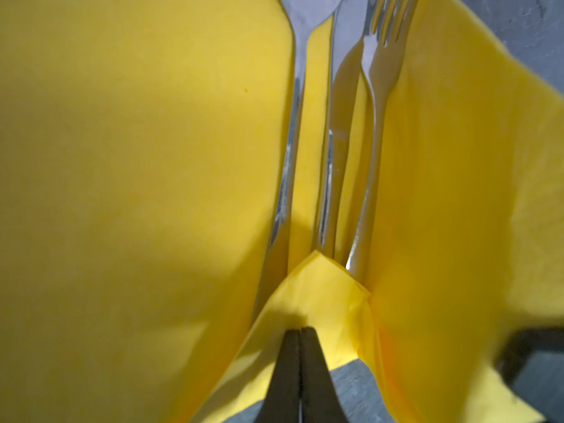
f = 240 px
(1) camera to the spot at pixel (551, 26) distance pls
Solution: 21 cm
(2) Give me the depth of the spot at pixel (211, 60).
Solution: 7 cm
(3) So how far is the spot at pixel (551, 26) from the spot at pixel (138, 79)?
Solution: 35 cm
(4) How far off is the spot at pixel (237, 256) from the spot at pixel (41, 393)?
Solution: 6 cm
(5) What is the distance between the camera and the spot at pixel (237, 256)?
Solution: 9 cm
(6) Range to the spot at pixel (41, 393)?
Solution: 7 cm
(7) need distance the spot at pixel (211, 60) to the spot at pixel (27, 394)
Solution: 9 cm
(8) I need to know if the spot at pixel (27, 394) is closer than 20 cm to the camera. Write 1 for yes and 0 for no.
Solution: 1
